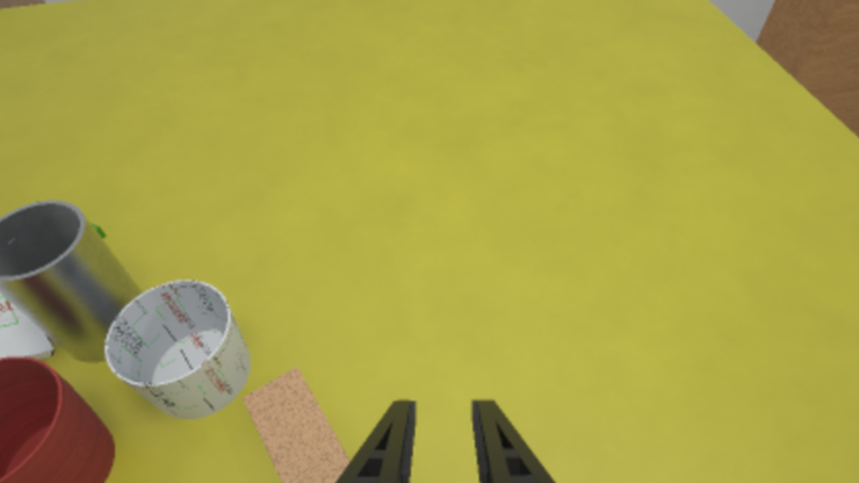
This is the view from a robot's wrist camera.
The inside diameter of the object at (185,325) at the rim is 7.4 centimetres.
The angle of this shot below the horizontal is 51°.
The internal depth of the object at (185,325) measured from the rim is 6.0 centimetres.
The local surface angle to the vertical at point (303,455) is 90°.
